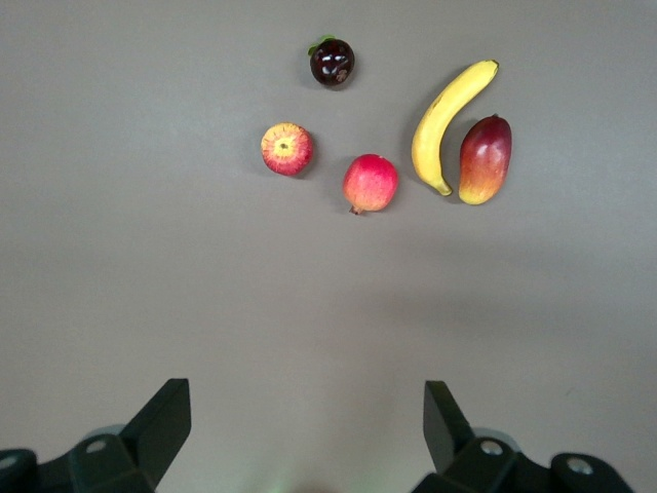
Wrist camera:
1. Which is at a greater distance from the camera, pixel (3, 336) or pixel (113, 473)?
pixel (3, 336)
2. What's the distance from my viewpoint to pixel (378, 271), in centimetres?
around 62.5 cm
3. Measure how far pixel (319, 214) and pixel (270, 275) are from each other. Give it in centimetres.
around 12.6 cm
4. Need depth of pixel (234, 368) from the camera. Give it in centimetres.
around 66.6 cm
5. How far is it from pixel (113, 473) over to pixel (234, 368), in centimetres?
around 60.4 cm
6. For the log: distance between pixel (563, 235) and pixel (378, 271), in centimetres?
around 28.4 cm
